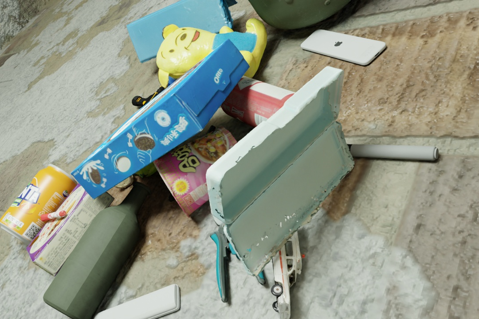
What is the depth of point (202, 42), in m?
0.703
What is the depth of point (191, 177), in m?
0.517
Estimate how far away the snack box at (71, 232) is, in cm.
66.0
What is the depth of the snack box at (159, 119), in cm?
58.6
